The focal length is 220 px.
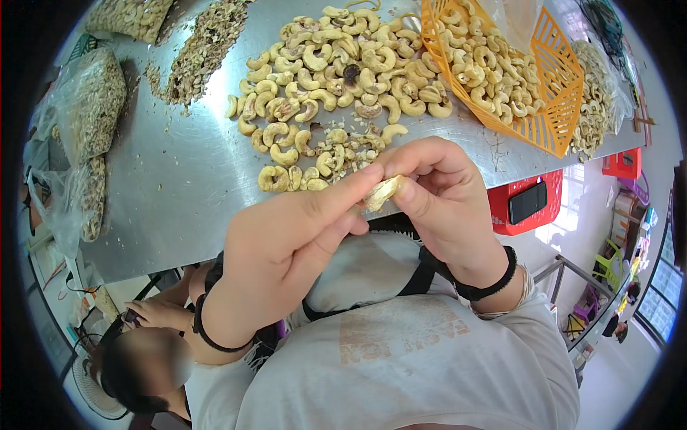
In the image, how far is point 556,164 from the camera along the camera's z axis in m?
0.219

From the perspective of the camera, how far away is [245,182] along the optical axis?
0.673 ft

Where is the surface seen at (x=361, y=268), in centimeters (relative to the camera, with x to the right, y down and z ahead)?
(1.0, 6.8, 28.0)

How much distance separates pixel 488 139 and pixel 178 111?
0.360 m

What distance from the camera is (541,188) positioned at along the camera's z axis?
0.451 metres

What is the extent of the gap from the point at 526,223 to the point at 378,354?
1.948ft

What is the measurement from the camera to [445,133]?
0.202 meters

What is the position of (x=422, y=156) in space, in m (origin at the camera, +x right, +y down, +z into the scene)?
(0.037, -0.032, 0.111)

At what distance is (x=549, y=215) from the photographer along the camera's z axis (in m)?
0.503

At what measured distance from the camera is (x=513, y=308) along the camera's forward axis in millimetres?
202

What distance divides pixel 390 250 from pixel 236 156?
23.3 centimetres

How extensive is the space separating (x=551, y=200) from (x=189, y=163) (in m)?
0.860

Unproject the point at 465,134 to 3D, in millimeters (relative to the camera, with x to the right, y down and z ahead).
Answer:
(121, -88, 204)

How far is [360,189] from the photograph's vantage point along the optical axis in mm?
106

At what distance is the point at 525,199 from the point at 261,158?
1.937ft

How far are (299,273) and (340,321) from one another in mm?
123

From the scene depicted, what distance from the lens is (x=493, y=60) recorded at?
0.513 ft

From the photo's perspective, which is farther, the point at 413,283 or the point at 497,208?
the point at 497,208

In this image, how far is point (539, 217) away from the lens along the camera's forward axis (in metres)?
0.495
